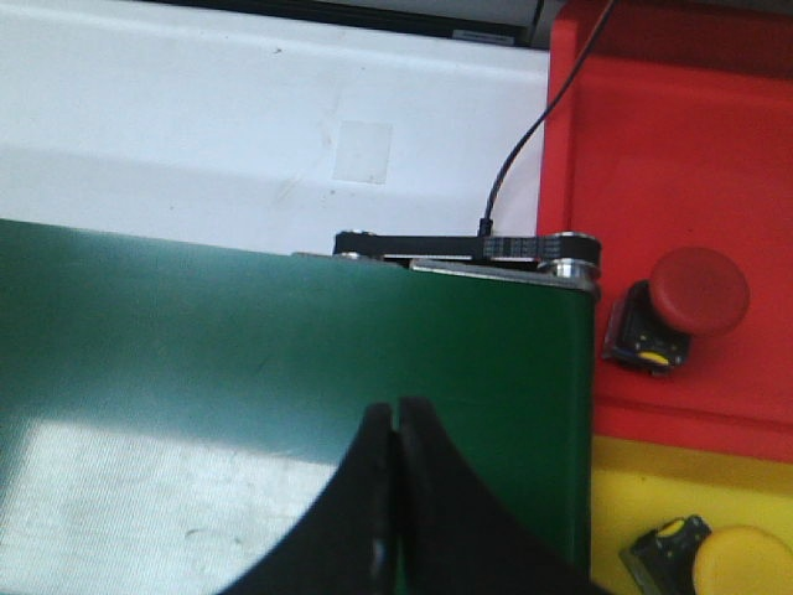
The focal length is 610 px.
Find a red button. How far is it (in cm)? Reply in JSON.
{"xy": [698, 285], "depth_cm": 24.3}
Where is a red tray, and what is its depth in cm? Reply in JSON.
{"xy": [670, 133], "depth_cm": 35.9}
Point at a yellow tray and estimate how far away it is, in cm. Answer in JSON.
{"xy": [646, 484], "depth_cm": 28.8}
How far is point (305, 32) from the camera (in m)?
0.385
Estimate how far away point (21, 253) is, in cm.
25.3
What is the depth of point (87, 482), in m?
0.222
